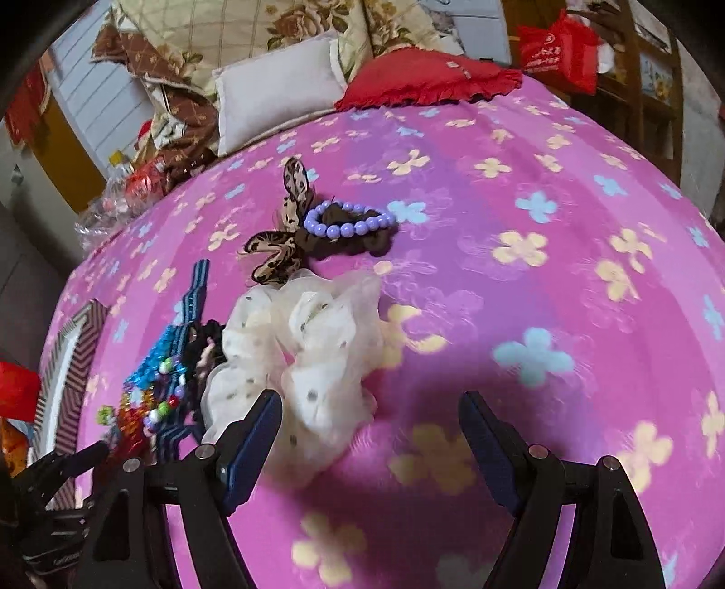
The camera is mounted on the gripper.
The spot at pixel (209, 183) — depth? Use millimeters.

425 millimeters

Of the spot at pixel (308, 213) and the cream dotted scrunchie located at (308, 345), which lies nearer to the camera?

The cream dotted scrunchie located at (308, 345)

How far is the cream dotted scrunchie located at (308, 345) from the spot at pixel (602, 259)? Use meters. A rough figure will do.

0.20 meters

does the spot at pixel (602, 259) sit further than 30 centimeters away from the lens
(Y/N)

N

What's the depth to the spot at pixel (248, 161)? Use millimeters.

422 millimeters

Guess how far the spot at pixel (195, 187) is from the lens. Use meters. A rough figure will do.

0.45 meters

